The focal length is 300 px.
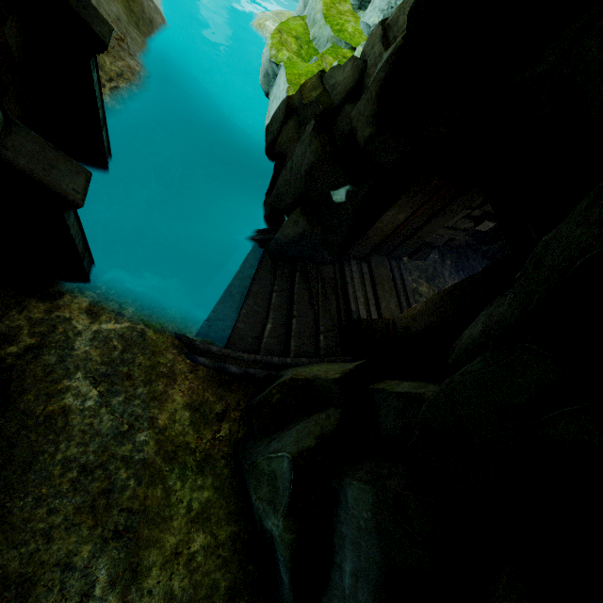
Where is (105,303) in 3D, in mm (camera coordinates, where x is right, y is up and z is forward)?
(-4288, -52, 6613)

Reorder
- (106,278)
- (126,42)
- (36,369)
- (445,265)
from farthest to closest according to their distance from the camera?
(126,42) → (445,265) → (106,278) → (36,369)

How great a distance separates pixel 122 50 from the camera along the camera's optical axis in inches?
376

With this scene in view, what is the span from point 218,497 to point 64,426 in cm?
283

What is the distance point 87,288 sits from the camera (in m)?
6.64

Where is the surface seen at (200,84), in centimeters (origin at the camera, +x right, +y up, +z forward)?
(-390, 836, 1160)

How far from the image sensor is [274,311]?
756 centimetres

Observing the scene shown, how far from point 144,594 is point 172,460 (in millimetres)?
1766

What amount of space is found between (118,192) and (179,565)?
8515mm

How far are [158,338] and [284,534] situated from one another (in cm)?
466

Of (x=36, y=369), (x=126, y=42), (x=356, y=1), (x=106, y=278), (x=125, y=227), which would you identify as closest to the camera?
(x=36, y=369)

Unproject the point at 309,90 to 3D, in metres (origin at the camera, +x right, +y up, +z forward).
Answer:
(0.21, 5.46, 7.82)

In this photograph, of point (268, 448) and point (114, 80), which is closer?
point (268, 448)

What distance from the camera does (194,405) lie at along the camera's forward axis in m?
5.96

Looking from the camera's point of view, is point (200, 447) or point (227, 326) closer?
point (200, 447)

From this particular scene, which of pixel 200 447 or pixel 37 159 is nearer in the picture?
pixel 37 159

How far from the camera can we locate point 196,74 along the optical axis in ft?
38.6

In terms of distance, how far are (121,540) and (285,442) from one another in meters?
3.10

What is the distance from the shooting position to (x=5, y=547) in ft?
13.7

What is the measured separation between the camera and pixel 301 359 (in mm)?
6621

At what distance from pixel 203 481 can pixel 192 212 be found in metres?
7.17

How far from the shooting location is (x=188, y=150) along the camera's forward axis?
9.93m

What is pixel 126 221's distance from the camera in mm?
8102
